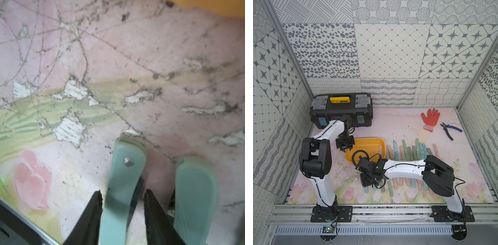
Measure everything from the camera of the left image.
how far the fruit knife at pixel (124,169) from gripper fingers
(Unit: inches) Roughly 0.9 inches.
